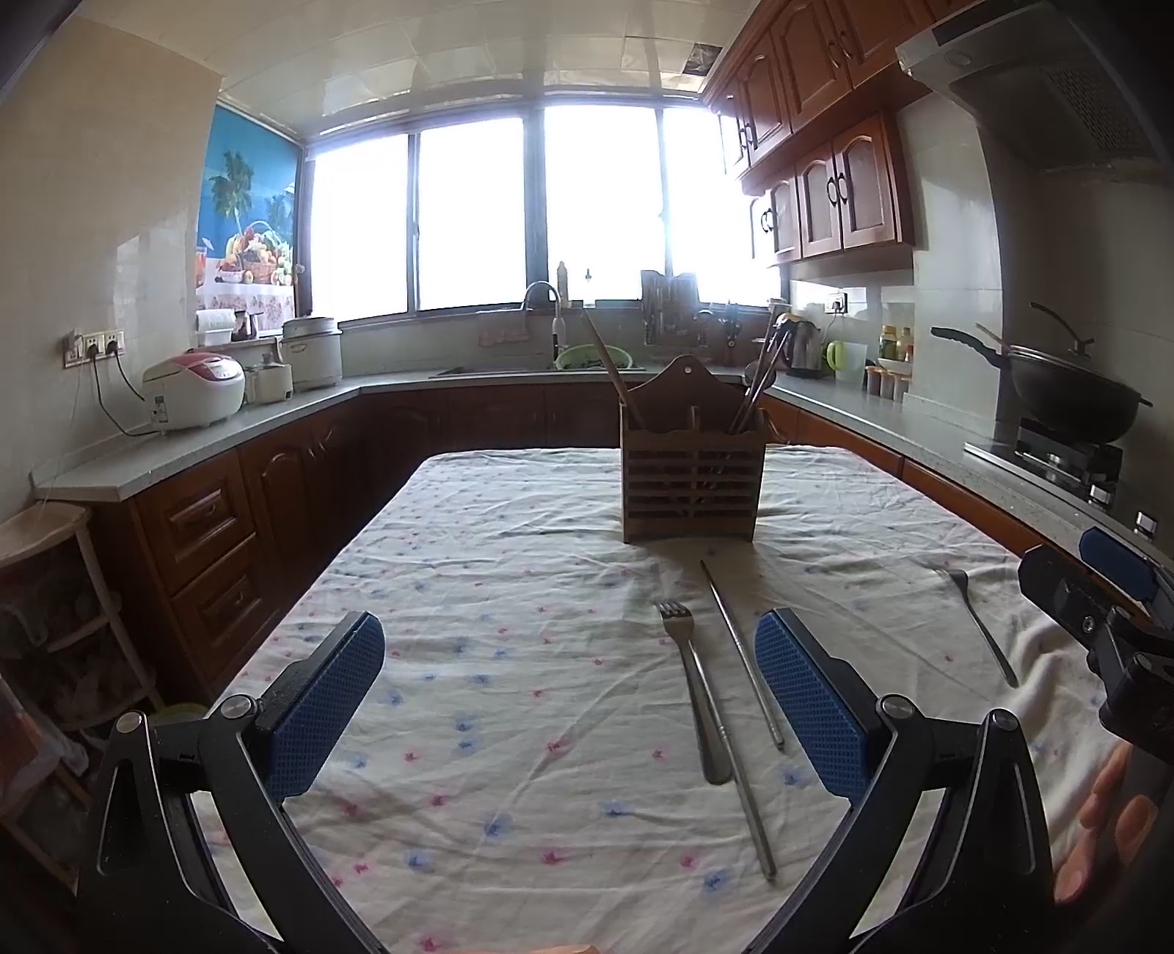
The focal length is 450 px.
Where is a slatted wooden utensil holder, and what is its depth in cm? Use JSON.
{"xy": [690, 470], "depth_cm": 43.3}
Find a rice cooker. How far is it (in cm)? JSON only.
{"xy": [195, 390], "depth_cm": 90.8}
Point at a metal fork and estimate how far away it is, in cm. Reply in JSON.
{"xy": [699, 687], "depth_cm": 25.8}
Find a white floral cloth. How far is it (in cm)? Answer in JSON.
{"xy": [514, 661], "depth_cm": 29.1}
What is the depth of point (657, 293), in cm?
181.8
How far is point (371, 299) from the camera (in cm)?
217.0
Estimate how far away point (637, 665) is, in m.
0.282
